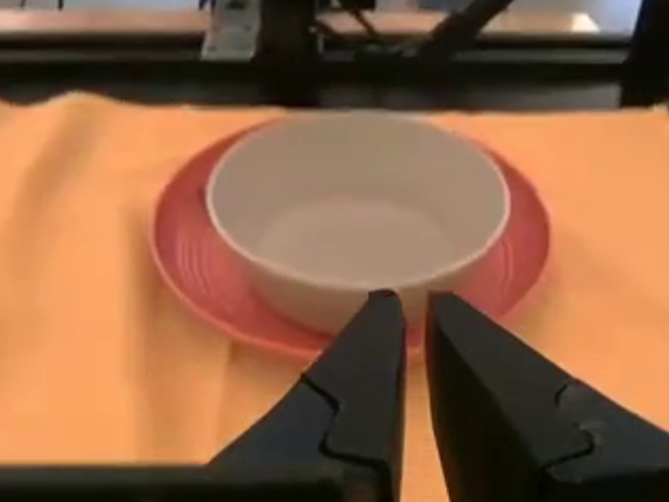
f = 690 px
What's the range from the camera to the spot at pixel (x=655, y=261)? Report lengths in mm. Answer in a sentence.

The range from the camera to the spot at pixel (x=655, y=261) is 444mm.

Report the point-to-point distance between the spot at pixel (x=593, y=314) and the spot at pixel (x=47, y=291). Report lengths in mm. Answer in a sentence.

A straight line from the spot at pixel (x=593, y=314) to the spot at pixel (x=47, y=291) would be 327mm long.

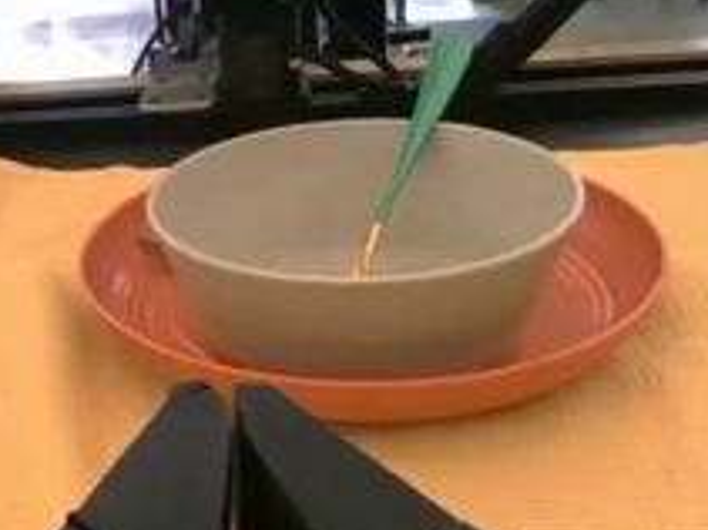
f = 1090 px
What's the range from the camera to the spot at pixel (x=504, y=189)? Report lengths in mm. Answer in a sentence.

The range from the camera to the spot at pixel (x=504, y=189) is 490mm.

Report the point-to-point distance between the spot at pixel (x=619, y=293) and the spot at pixel (x=504, y=189). Report lengths in mm. Answer in a sentence.

A straight line from the spot at pixel (x=619, y=293) to the spot at pixel (x=504, y=189) would be 64mm long.

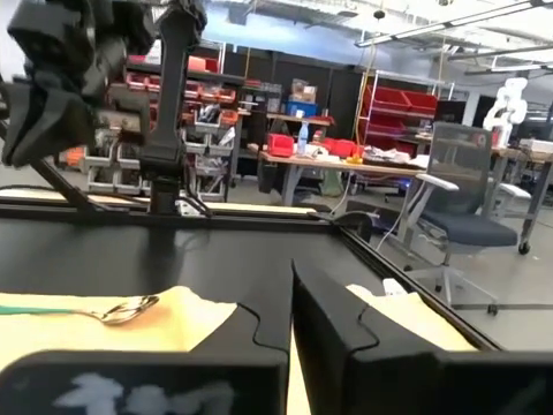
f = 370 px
What's the range from the camera to the spot at pixel (x=395, y=133)? Report lengths in mm. Answer in a sentence.

The range from the camera to the spot at pixel (x=395, y=133) is 3833mm.

Report the point-to-point distance between the spot at pixel (x=113, y=54) and the spot at pixel (x=395, y=133). Report lengths in mm. Answer in a sentence.

A straight line from the spot at pixel (x=113, y=54) to the spot at pixel (x=395, y=133) would be 3745mm long.

